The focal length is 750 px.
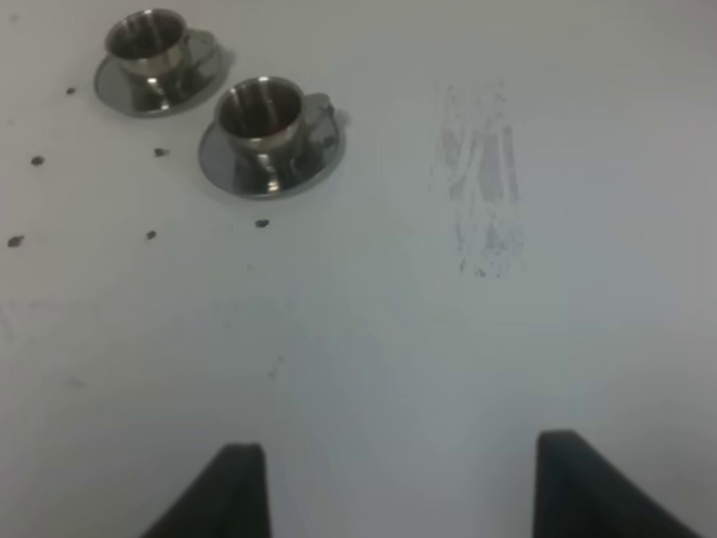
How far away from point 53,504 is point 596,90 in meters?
0.400

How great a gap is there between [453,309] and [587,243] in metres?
0.086

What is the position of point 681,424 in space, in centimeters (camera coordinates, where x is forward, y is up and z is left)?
(35.3, -7.3, -15.1)

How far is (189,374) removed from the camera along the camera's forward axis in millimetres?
404

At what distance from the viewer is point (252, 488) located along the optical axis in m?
0.105

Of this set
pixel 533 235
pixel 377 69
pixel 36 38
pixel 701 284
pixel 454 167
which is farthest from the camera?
pixel 36 38

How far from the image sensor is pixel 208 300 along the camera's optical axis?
17.09 inches

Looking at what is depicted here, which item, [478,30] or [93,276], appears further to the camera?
[478,30]

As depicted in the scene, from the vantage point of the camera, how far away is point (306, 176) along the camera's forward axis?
1.561ft

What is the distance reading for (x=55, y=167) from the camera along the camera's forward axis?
52.0cm

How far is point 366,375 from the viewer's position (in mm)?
390

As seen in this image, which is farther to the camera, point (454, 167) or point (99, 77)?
point (99, 77)

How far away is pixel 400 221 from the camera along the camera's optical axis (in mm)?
452

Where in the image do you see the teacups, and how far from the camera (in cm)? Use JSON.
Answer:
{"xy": [149, 40], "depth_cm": 54.5}

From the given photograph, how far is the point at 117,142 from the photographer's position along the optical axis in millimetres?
529

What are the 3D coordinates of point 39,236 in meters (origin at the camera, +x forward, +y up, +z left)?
(0.482, 0.020, 0.201)

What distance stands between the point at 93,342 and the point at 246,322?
8.6 centimetres

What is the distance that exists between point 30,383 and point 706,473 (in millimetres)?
343
